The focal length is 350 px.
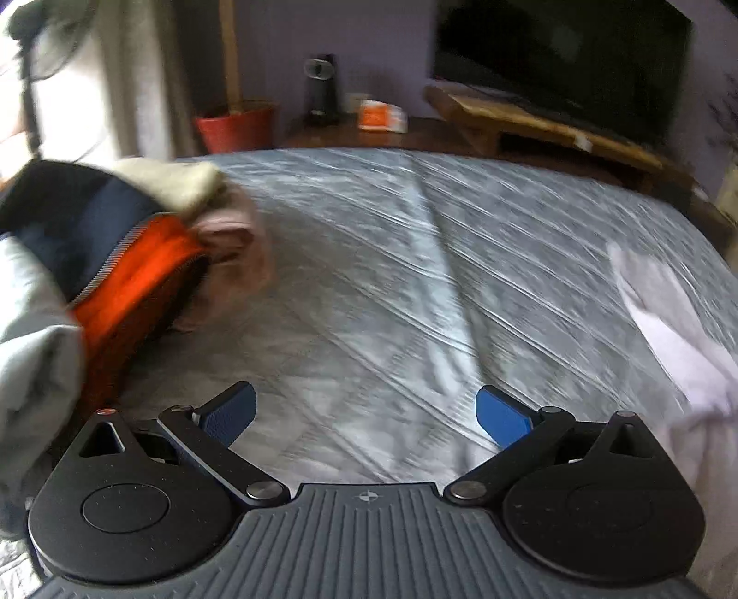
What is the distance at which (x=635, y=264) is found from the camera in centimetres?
32.5

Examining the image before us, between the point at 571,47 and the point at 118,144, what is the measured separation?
148.6cm

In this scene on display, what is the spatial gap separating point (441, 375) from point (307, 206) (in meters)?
0.240

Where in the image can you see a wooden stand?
(544,124)

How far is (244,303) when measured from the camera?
0.253 metres

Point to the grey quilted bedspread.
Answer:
(392, 285)

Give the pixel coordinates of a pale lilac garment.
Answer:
(669, 331)

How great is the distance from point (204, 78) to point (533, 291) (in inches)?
50.52

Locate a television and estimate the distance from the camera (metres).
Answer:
[562, 55], 0.755 metres

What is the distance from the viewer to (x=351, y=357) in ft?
0.733

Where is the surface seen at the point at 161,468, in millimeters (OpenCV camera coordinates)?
(-46, 36, 61)

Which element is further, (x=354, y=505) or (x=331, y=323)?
(x=331, y=323)

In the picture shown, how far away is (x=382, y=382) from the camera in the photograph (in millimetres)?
210

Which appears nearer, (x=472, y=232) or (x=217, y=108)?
(x=472, y=232)

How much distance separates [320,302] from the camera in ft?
0.843

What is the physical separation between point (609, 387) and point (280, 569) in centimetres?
25.6

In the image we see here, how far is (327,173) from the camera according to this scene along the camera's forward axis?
1.380ft

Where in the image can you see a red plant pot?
(235, 126)

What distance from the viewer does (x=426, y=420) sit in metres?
0.192

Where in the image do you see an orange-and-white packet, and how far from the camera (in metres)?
[380,115], 0.941 metres

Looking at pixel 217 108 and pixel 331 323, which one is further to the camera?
pixel 217 108

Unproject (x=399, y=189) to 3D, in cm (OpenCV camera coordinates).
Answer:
(3.7, -14.1, 39.1)

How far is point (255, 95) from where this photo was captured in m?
1.070
